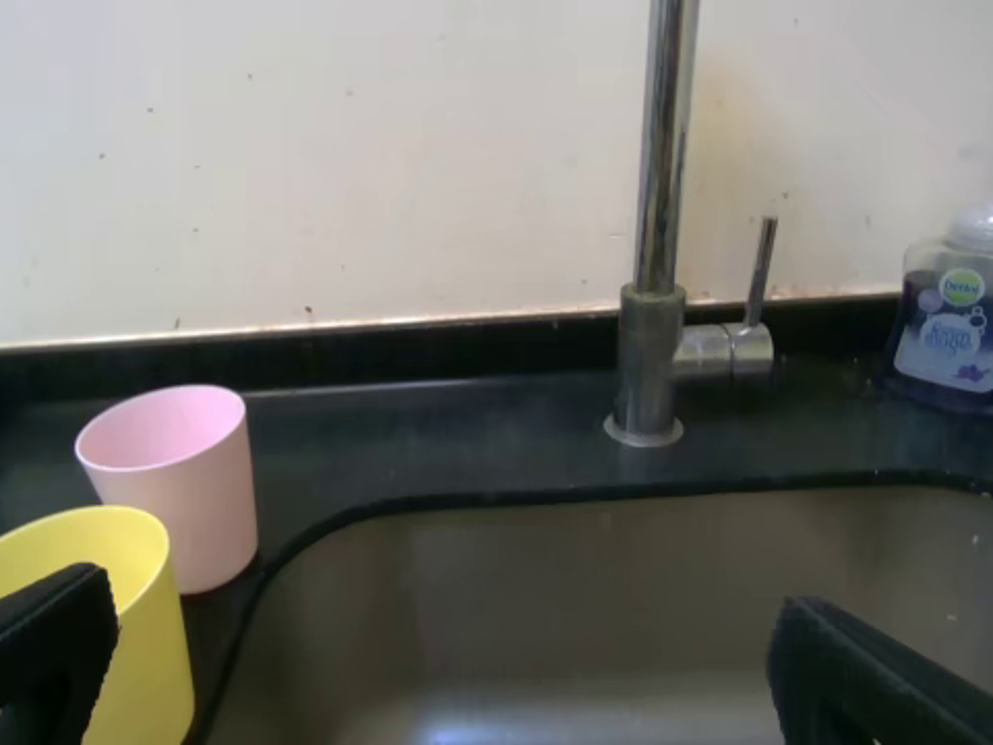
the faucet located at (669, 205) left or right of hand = right
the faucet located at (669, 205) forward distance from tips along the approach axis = 29.7 cm
